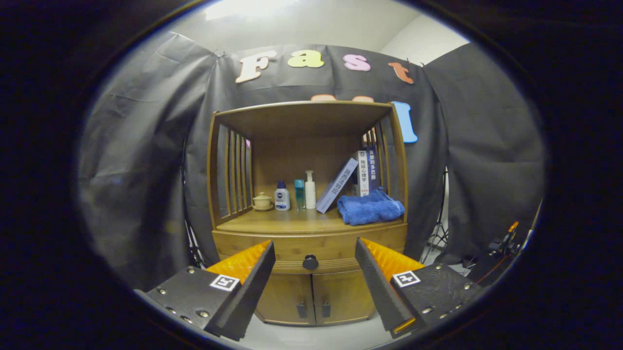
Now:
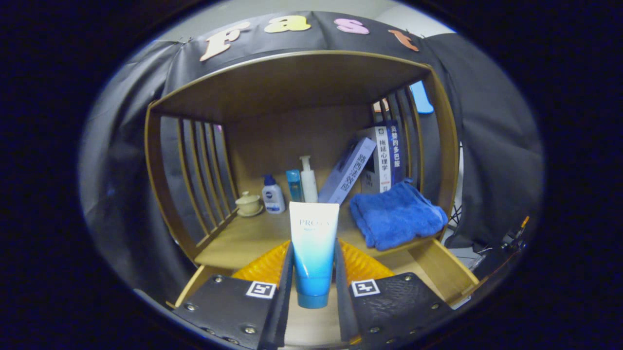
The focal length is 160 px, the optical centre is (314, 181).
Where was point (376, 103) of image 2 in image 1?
[365, 134]
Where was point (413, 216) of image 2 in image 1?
[375, 203]
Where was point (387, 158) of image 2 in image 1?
[366, 173]
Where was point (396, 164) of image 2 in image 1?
[372, 177]
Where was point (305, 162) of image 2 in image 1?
[309, 175]
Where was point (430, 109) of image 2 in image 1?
[413, 139]
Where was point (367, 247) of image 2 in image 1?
[345, 224]
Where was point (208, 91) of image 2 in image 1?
[255, 116]
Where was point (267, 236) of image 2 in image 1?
[276, 218]
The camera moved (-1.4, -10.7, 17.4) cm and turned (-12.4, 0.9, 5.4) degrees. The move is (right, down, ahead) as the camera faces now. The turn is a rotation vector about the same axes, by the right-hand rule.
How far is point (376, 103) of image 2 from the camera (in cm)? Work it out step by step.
Same point in image 1: (365, 134)
Lens distortion: too large to triangulate
Estimated depth ~ 43.8 cm
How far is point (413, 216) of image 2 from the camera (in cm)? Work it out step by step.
Same point in image 1: (375, 203)
Lens distortion: too large to triangulate
Estimated depth ~ 23.7 cm
